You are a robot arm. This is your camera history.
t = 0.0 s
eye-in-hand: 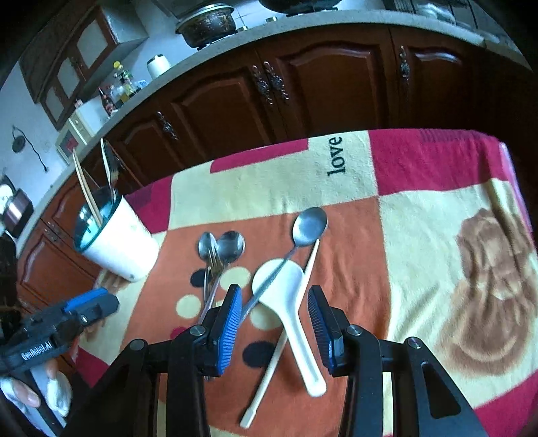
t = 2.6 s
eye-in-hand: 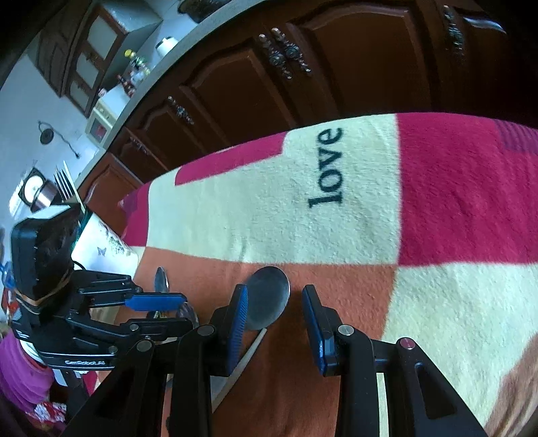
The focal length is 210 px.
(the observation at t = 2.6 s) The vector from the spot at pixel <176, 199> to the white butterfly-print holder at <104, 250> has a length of 5.7 inches.
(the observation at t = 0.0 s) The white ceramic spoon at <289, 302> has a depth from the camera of 7.4 inches.
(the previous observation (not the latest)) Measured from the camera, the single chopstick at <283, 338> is 6.9 inches away.
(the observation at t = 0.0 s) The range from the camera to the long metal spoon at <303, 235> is 9.3 inches.
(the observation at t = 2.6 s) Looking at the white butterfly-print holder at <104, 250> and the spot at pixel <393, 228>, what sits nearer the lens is the spot at pixel <393, 228>.
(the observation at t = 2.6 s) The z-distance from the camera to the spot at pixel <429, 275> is 3.5 inches.
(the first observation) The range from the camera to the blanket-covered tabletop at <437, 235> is 6.8 inches.
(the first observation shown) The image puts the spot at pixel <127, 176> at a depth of 34.4 inches.
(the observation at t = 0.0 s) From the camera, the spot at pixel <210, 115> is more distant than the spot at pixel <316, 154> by 13.8 inches.
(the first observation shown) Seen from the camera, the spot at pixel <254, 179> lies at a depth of 11.5 inches.
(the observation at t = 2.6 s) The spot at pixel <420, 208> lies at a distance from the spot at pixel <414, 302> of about 2.1 inches.
